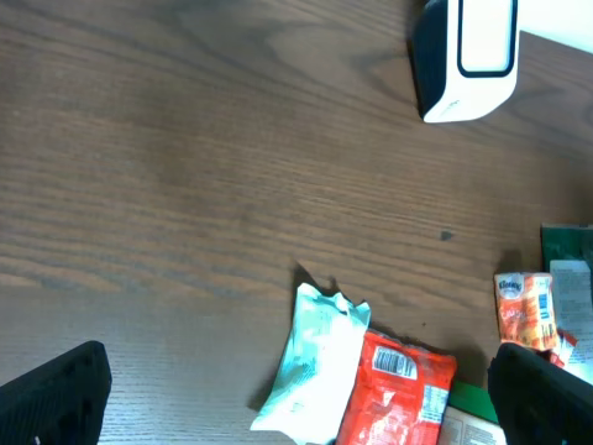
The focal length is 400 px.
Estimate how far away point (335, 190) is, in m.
0.399
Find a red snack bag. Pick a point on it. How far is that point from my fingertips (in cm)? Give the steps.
Where the fingertips would meet: at (291, 364), depth ≈ 9.5 cm
Red snack bag: at (404, 376), depth ≈ 36.3 cm
Forward = object depth − fingertip depth = 36.3 − 9.5 = 26.8 cm
Right of the fingertips ≈ 10.0 cm
Down from the fingertips ≈ 10.6 cm
Distance = √(forward² + right² + down²) = √(26.8² + 10.0² + 10.6²) = 30.5 cm
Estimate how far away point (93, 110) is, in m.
0.338
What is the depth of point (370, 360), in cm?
36.1
